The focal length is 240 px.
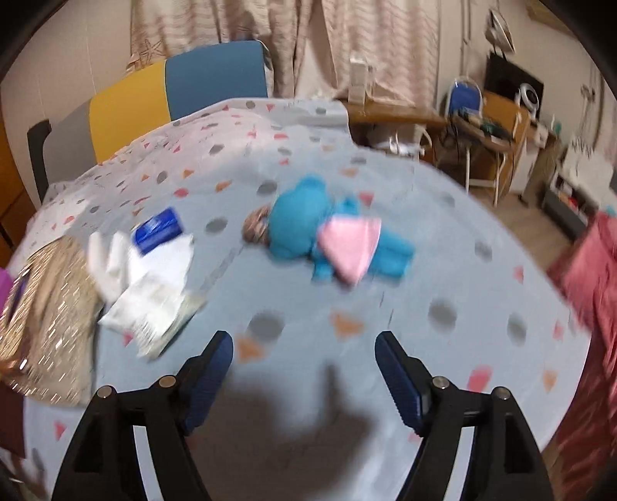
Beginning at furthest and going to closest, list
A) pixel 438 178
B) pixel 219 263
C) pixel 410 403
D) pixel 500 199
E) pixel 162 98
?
pixel 500 199, pixel 162 98, pixel 438 178, pixel 219 263, pixel 410 403

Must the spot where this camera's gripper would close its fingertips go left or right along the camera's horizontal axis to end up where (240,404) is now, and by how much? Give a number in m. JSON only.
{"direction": "left", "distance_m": 0.050}

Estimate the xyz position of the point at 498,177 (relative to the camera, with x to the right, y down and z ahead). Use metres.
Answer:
(1.380, -0.648, 1.162)

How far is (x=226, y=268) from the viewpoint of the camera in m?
0.253

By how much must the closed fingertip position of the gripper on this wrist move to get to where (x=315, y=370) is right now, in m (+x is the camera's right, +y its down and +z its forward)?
(0.008, 0.043, 0.045)

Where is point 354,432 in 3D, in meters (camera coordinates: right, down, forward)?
(0.037, 0.117, 0.139)

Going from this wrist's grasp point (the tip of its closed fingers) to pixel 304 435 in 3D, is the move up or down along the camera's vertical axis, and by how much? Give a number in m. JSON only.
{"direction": "down", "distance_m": 0.082}

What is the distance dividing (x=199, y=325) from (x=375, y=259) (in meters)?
0.179

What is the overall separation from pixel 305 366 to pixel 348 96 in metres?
1.001

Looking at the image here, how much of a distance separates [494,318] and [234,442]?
0.269 m

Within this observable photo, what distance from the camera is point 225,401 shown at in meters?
0.158

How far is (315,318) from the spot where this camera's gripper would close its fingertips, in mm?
79

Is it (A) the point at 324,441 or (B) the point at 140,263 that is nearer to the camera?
(A) the point at 324,441

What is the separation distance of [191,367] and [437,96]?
5.933 feet

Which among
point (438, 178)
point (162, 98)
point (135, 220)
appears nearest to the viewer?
point (135, 220)

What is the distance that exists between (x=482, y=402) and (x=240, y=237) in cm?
28.3

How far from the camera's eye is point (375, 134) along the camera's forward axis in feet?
2.580

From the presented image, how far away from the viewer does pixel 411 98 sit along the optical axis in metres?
0.883

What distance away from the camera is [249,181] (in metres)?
0.367

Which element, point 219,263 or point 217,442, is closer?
point 217,442

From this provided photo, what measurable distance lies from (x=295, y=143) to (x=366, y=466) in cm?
54.0

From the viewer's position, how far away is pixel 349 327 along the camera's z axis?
199 mm

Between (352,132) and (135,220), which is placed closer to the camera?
(135,220)

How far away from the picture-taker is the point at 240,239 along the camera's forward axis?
0.930 ft

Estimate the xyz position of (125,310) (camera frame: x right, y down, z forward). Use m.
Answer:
(-0.175, 0.040, 0.183)

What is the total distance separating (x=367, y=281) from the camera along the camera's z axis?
0.232m

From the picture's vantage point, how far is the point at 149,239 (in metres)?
0.263
